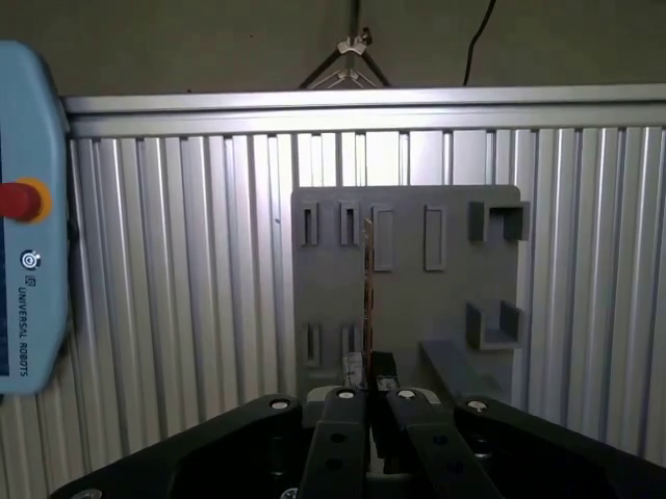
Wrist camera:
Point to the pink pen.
I can't see the pink pen here.
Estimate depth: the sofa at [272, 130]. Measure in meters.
I don't see any sofa in this image.
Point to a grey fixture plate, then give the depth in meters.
[406, 208], 0.366 m
